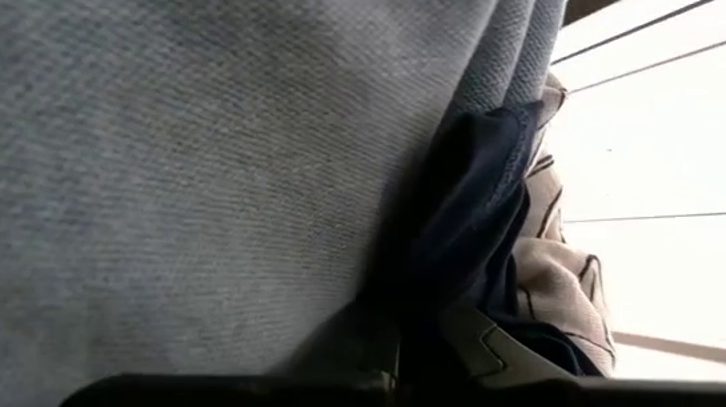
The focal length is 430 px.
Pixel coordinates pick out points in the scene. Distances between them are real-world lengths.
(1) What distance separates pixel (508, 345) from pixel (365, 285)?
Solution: 3.4 centimeters
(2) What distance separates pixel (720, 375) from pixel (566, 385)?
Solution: 276.7 centimeters
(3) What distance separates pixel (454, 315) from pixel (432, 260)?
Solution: 1.3 centimeters
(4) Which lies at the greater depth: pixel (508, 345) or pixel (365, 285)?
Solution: I think pixel (365, 285).
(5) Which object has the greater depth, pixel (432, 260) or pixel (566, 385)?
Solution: That would be pixel (432, 260).
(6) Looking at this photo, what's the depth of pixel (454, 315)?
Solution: It's 7.6 centimeters away.
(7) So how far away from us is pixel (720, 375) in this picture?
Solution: Around 206.3 centimeters.
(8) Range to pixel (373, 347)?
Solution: 6.2 centimeters or so.
